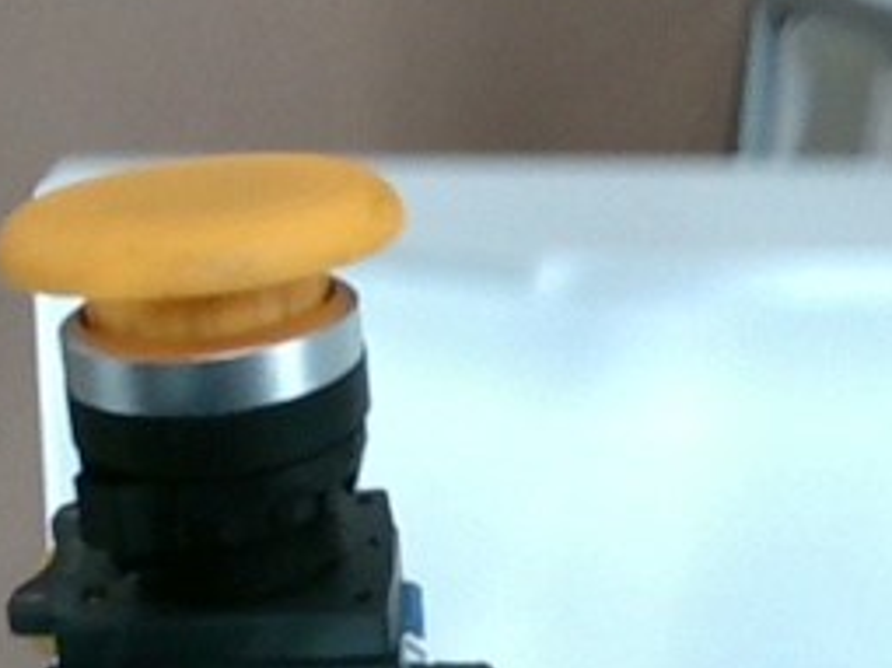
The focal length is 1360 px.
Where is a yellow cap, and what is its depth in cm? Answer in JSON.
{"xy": [201, 253], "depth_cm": 12.2}
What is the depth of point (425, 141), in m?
0.448
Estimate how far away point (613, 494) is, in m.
0.253
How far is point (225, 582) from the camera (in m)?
0.129
